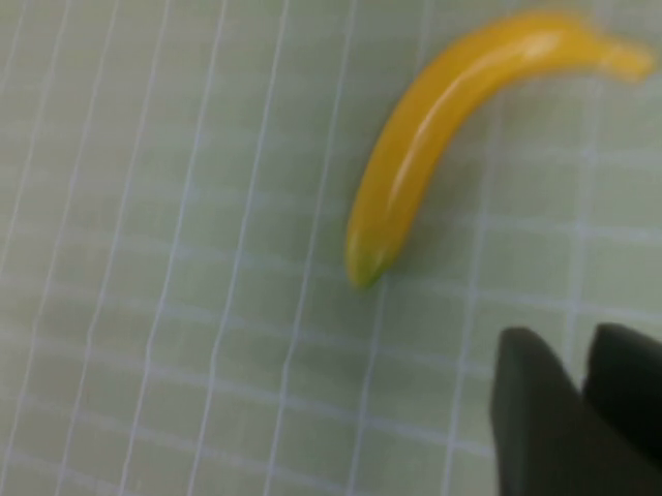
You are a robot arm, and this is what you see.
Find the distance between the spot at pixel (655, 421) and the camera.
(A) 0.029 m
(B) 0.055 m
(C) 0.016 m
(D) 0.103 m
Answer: (D) 0.103 m
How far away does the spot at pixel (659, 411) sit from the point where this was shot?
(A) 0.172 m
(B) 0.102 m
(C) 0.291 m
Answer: (B) 0.102 m
